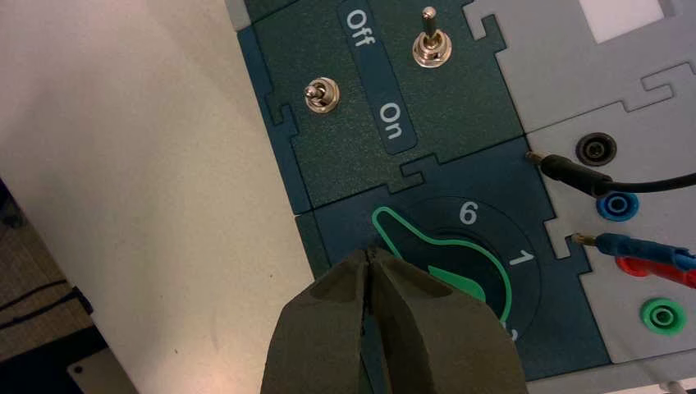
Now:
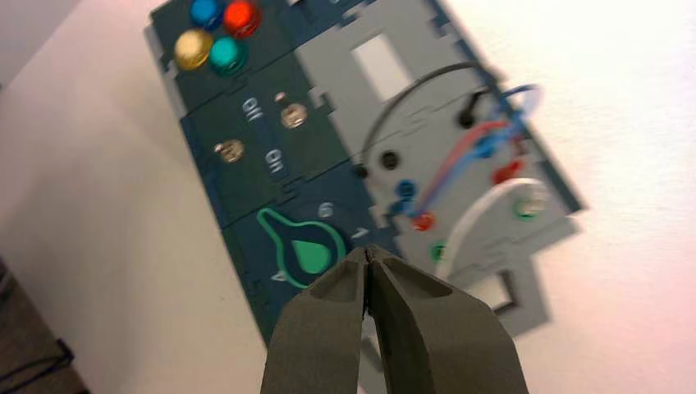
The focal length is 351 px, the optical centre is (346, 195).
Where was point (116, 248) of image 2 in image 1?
[138, 195]
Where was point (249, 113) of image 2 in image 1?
[355, 34]
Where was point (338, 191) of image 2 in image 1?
[494, 187]
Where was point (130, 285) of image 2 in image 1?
[157, 245]
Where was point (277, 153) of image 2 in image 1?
[396, 109]
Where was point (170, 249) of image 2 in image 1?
[209, 209]
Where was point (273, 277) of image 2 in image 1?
hidden
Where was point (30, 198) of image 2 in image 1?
[30, 112]
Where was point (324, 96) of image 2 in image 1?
[486, 21]
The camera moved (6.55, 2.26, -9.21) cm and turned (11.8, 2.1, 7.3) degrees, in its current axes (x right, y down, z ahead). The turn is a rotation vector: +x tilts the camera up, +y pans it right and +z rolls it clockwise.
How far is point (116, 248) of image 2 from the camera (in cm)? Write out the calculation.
In image 1: (138, 195)
Lens distortion: small
Without the rotation = (138, 195) rotated by (-11.8, -2.1, -7.3) degrees = (120, 298)
Shift in y = 298 - 248 = 50 px
Pixels from centre = 298 - 195 = 103 px
Depth = (focal length · move down - pixels from centre · move ahead) / shift = (351 · 2.26 - 103 · (-9.21)) / 50 = (793.26 - (-948.63)) / 50 = 1741.89 / 50 = 34.8 cm
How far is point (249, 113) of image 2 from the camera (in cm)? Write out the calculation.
In image 1: (355, 34)
Lens distortion: small
Without the rotation = (355, 34) rotated by (-11.8, -2.1, -7.3) degrees = (327, 116)
Shift in x = 327 - 249 = 78 px
Pixels from centre = 327 - 346 = -19 px
Depth = (focal length · move right - pixels from centre · move ahead) / shift = (351 · 6.55 - (-19) · (-9.21)) / 78 = (2299.05 - 174.99) / 78 = 2124.06 / 78 = 27.2 cm
